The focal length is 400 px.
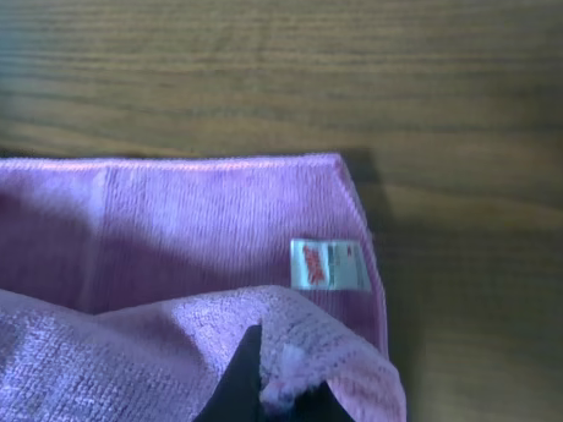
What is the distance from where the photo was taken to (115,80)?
8.69 inches

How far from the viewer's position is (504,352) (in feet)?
0.512

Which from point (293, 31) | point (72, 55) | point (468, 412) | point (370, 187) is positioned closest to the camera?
point (468, 412)

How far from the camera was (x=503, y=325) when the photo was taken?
0.520 feet

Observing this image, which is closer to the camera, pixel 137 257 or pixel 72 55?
pixel 137 257

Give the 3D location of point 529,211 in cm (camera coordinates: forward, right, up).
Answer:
(16.8, 10.3, 0.0)

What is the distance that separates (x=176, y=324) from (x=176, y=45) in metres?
0.153

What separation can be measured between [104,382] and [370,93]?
0.165m

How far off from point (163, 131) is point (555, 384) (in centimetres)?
20.4

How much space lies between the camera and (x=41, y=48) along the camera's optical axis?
23.7cm

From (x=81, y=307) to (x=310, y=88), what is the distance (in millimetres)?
154

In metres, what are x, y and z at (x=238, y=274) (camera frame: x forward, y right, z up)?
(0.177, -0.020, -0.028)

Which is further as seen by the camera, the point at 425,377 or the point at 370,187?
the point at 370,187

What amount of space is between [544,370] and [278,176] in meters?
0.131

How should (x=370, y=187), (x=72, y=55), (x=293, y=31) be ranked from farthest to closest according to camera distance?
(x=72, y=55), (x=293, y=31), (x=370, y=187)

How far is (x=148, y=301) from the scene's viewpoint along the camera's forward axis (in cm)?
18.1

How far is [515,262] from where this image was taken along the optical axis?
0.164m

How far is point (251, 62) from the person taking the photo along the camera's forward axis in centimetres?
20.8

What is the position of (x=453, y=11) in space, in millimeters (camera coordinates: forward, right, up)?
(197, 84, 98)

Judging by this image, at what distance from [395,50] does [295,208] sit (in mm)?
94

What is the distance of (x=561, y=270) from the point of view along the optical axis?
0.525 feet

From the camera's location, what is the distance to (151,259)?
0.186m

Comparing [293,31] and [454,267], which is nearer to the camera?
[454,267]
